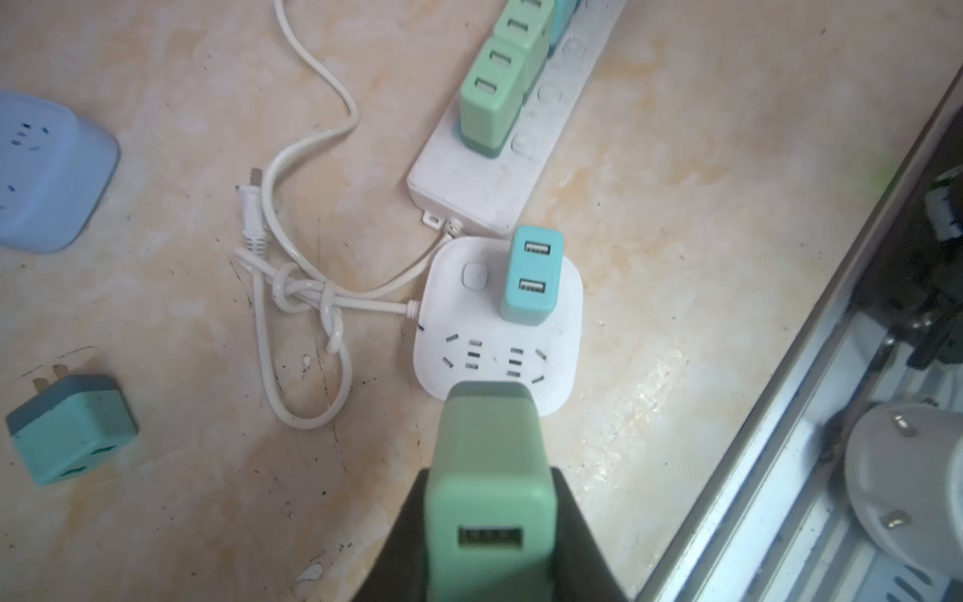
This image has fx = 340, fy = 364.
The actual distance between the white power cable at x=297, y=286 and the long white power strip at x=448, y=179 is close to 11.5 cm.
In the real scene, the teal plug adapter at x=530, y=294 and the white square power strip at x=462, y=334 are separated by 5.9 cm, point to point.
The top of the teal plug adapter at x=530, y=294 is 7.6 cm above the table.
